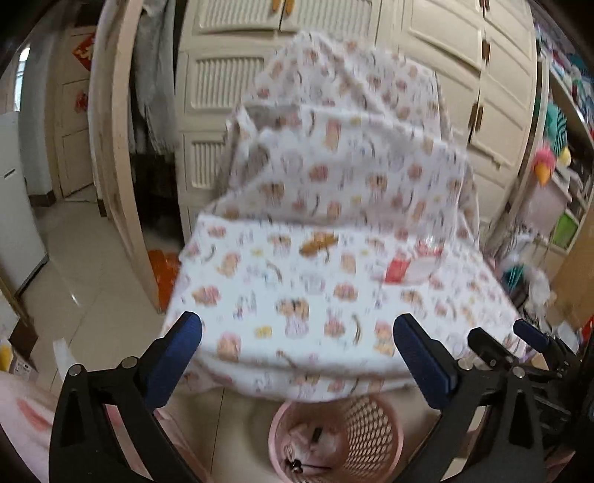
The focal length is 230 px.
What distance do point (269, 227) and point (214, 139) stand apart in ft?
1.214

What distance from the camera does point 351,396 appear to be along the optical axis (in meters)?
0.258

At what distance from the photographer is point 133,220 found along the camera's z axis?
45.0cm

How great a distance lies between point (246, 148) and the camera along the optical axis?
34.8 centimetres

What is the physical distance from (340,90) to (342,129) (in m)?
0.233

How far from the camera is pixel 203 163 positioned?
596 mm

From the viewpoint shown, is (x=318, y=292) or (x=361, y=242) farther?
(x=361, y=242)

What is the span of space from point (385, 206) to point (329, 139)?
0.149m

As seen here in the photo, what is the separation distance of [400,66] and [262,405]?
0.932 m

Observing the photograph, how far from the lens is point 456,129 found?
21.73 inches

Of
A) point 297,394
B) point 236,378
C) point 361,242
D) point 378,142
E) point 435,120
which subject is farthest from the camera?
point 435,120

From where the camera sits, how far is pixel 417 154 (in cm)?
31.2

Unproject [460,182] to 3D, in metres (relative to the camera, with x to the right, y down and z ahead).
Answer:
(0.311, -0.123, 0.334)

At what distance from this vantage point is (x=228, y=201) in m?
0.345

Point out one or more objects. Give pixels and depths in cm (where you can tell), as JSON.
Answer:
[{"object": "cartoon-print cloth", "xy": [297, 290], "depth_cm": 26.9}, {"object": "white appliance", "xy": [14, 208]}, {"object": "red-and-clear wrapper", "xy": [412, 260]}, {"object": "pink perforated trash basket", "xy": [375, 427], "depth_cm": 33.7}]

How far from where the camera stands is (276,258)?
0.312 metres

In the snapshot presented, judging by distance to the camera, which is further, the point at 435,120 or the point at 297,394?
the point at 435,120

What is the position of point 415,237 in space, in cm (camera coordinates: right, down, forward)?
(23.8, -2.0, 40.9)
